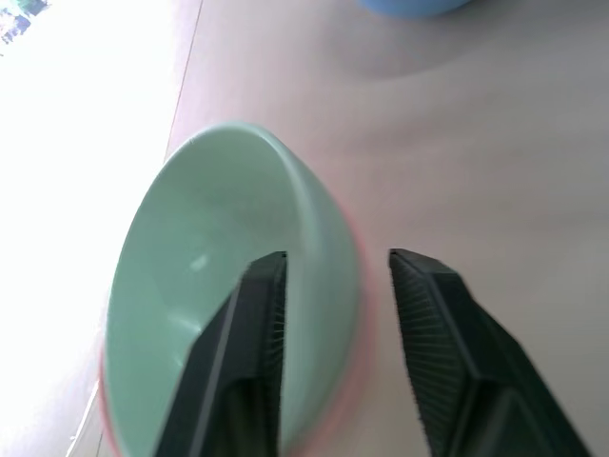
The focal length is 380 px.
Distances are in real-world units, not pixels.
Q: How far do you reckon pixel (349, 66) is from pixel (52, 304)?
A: Going straight from pixel (349, 66) to pixel (52, 304) covers 30.2 centimetres.
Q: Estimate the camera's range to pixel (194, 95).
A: From the viewpoint of this photo, pixel (194, 95) is 33.1 centimetres away.
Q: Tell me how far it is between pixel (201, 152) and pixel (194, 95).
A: As the crow flies, pixel (201, 152) to pixel (194, 95) is 19.6 centimetres.
